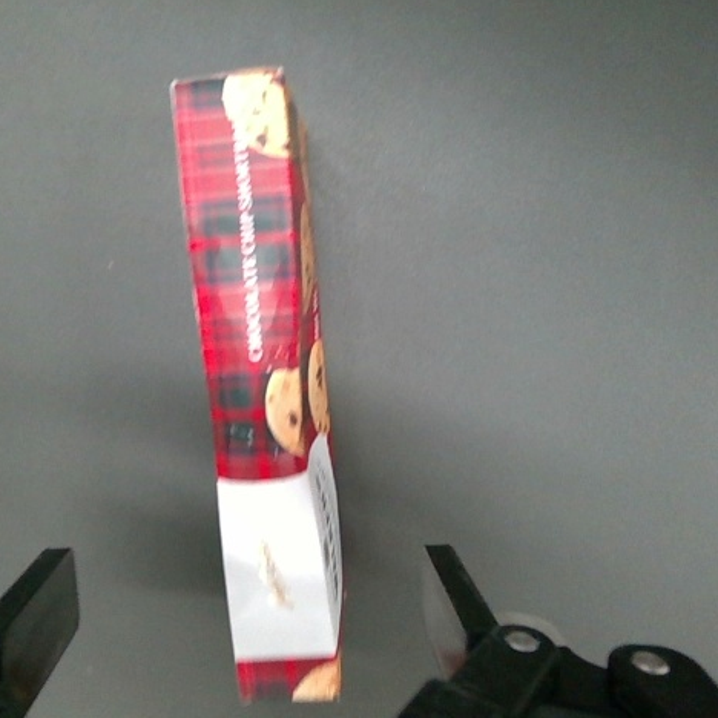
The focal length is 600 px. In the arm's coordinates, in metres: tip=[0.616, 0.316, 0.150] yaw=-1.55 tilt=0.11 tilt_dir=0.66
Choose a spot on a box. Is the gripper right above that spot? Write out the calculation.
Box: pixel (238, 126)
Spot straight below the gripper: (264, 488)
Gap right in the picture ≈ -0.005 m
Gap up in the picture ≈ 0.127 m
Picture right, in the arm's axes = (cos(yaw), sin(yaw)) = (cos(-1.55), sin(-1.55)) = (0.021, -1.000)
Picture up, in the arm's axes = (-sin(yaw), cos(yaw)) = (1.000, 0.021)
Move = gap right × picture right + gap up × picture up = -0.005 × (0.021, -1.000) + 0.127 × (1.000, 0.021) = (0.127, 0.008) m
Goal = tip + move = (0.616, 0.316) + (0.127, 0.008) = (0.743, 0.324) m
Distance to move = √(0.127² + 0.008²) = 0.127 m
Lined up (within 0.02 m)? 0.127 ≥ 0.02, so no
